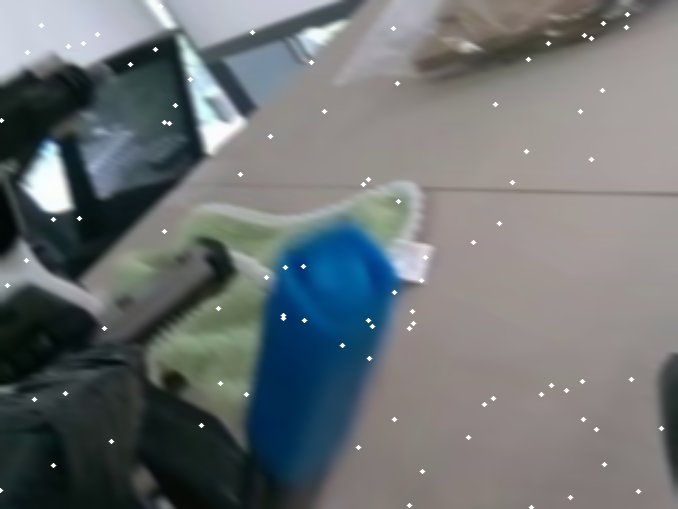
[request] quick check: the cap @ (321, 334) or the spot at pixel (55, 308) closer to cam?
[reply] The cap @ (321, 334) is nearer.
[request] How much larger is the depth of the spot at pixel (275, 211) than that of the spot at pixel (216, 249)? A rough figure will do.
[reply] I'd say 34 centimetres.
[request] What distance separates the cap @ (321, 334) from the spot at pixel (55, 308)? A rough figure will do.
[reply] Somewhere around 10 centimetres.
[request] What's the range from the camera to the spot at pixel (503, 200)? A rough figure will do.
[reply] Somewhere near 39 centimetres.
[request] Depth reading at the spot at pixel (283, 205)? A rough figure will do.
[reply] 55 centimetres.
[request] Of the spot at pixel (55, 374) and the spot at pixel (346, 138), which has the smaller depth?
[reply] It looks like the spot at pixel (55, 374) is nearer.
